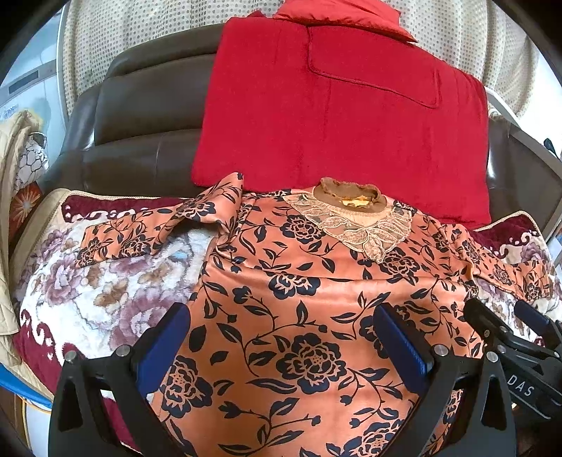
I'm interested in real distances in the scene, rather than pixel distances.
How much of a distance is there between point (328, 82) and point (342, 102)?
58 millimetres

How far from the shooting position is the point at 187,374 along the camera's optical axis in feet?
0.577

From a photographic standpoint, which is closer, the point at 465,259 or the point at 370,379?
the point at 370,379

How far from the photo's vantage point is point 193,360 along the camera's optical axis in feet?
0.615

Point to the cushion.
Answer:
(334,116)

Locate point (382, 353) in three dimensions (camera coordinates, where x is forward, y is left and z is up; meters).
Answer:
(0.195, -0.113, -0.124)

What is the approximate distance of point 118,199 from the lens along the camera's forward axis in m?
0.435

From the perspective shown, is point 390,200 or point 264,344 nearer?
point 264,344

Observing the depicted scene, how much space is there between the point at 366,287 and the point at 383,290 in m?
0.022

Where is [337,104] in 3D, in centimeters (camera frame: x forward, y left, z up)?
(39.9, -12.7, 30.1)

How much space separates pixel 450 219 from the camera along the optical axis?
43.8 cm

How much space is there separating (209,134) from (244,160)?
10.1cm

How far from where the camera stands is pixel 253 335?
0.217 metres

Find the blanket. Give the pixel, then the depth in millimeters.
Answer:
(105, 288), 254 millimeters

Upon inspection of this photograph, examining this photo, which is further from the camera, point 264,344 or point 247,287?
point 247,287

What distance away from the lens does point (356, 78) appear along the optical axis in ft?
1.230

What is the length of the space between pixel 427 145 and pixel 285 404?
57.8cm

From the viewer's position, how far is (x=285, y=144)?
42.7cm

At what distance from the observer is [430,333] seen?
7.88 inches
